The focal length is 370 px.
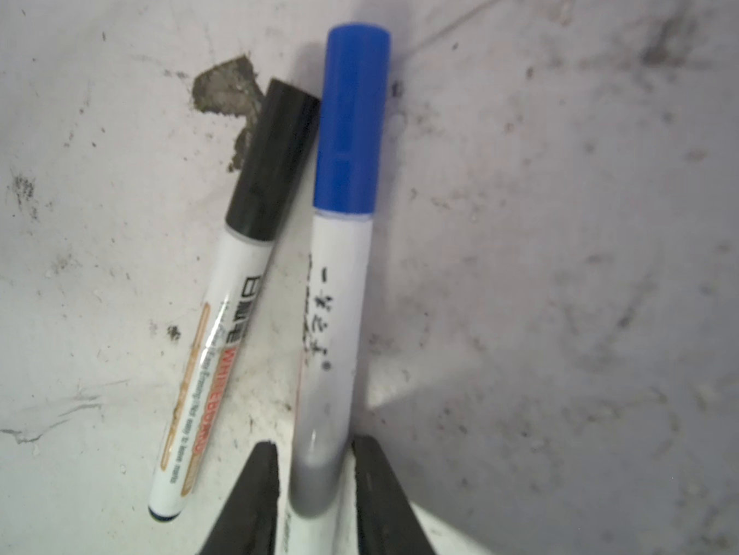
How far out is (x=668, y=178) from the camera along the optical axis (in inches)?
2.72

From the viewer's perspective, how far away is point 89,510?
0.16m

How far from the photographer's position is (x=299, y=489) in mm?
95

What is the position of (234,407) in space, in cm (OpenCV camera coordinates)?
(-4.4, 3.9, 11.6)

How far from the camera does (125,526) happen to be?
0.15 meters

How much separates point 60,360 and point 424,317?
16.4cm

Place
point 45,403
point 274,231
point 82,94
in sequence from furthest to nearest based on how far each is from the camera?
1. point 45,403
2. point 82,94
3. point 274,231

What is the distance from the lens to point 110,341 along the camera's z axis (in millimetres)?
132

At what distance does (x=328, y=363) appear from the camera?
85mm

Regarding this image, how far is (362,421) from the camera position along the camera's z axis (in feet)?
0.33

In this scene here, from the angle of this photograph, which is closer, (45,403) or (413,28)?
(413,28)

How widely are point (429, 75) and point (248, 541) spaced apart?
0.291 feet

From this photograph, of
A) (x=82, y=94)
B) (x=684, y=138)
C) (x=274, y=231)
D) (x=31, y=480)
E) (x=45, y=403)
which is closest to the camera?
(x=684, y=138)

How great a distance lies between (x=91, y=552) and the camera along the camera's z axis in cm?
16.9

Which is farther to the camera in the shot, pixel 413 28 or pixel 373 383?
pixel 373 383

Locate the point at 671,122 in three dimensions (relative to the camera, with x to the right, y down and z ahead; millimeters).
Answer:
(49, -24, 67)

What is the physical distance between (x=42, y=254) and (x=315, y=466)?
144 mm

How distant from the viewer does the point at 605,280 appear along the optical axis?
2.97 inches

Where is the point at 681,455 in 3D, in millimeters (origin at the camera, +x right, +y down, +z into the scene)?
(55, 29, 78)

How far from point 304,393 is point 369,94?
6.4 cm

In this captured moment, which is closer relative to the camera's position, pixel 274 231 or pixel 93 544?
pixel 274 231

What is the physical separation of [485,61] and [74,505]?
0.24 m

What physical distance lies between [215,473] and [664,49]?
15.3cm
